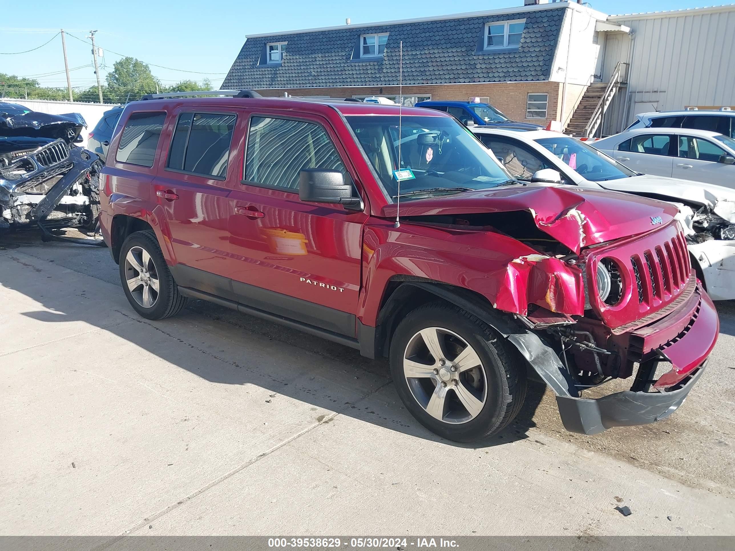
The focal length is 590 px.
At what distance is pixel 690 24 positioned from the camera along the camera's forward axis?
72.3 ft

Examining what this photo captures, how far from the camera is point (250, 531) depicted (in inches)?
108

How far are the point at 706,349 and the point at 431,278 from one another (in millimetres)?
1541

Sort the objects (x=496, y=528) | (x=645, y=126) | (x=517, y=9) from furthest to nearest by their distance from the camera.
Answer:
(x=517, y=9)
(x=645, y=126)
(x=496, y=528)

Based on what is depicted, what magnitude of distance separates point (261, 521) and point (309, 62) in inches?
1111

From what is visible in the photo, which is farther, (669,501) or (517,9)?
(517,9)

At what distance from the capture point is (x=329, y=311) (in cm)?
394

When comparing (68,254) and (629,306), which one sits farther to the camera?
(68,254)

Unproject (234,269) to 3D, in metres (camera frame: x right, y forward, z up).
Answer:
(-1.03, 4.54, 0.04)

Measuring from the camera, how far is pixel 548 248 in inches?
124

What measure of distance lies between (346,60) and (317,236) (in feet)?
83.0

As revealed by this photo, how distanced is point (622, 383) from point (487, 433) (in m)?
1.44

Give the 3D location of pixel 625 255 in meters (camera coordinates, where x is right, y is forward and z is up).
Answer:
(1.34, 3.07, 0.10)

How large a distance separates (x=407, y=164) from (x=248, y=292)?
1.57 meters

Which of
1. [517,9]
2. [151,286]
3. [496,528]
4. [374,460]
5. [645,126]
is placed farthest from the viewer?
[517,9]

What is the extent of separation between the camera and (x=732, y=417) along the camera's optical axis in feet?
12.3

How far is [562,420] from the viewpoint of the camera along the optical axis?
9.71 ft

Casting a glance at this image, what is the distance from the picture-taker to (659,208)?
3.67 m

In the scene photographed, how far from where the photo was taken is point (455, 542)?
2.67m

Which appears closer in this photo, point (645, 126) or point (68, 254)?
point (68, 254)

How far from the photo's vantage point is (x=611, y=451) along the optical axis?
3.38m

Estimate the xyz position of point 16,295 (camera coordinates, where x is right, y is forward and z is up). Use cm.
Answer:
(-380, 636, -21)

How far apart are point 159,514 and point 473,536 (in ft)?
4.96
